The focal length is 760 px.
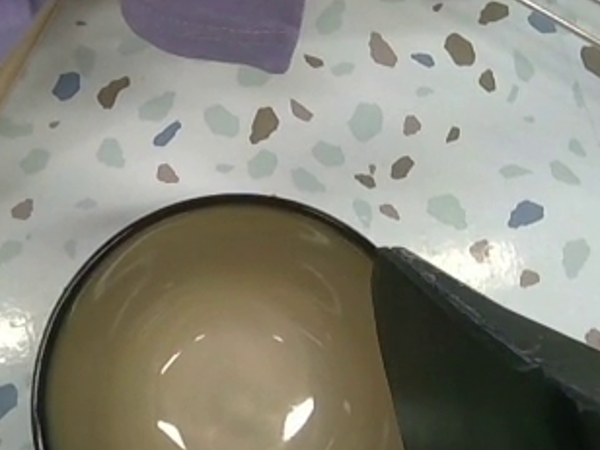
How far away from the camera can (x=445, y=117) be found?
380mm

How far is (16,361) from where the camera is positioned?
12.20 inches

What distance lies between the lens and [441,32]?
1.292ft

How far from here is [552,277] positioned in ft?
1.200

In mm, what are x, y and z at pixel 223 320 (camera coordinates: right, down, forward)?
(-28, 33, 271)

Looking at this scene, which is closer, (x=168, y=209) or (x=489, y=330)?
(x=489, y=330)

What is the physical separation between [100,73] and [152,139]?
4.3cm

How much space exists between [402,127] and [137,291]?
176mm

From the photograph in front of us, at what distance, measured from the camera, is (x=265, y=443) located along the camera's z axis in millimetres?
274

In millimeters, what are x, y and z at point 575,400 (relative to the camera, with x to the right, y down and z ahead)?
(28, 17, 83)

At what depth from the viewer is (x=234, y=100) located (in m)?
0.361

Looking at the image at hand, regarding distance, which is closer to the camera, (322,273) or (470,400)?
(470,400)

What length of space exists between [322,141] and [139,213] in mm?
93

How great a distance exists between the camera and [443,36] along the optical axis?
393 mm

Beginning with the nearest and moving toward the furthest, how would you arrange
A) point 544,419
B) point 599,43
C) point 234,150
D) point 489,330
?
point 544,419 → point 489,330 → point 234,150 → point 599,43

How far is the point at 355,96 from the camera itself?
374mm

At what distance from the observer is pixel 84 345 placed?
0.780 feet

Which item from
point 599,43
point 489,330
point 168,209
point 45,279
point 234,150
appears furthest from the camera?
point 599,43

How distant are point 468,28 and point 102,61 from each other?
0.188 metres

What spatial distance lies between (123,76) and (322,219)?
0.155 metres

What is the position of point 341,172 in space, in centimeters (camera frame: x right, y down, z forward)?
(1.9, -2.5, 36.2)

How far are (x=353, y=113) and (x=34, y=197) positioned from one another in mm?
156

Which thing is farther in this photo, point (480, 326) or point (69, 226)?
point (69, 226)
